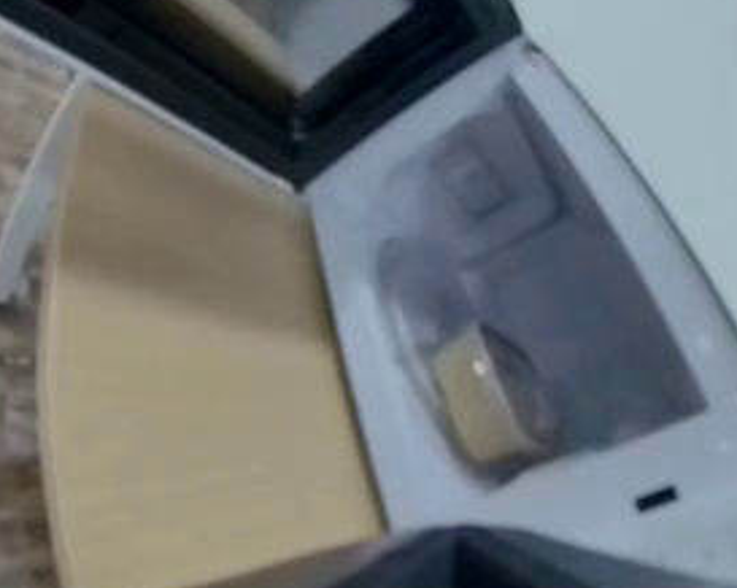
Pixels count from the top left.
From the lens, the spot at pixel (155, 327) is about 21.2 cm away.
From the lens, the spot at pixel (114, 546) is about 14.2 cm away.
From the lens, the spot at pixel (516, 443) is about 26.7 cm away.
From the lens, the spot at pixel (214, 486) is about 19.3 cm away.
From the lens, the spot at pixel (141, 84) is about 24.9 cm away.
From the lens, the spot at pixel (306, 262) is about 35.2 cm away.
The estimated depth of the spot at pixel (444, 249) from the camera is 50.0 cm.
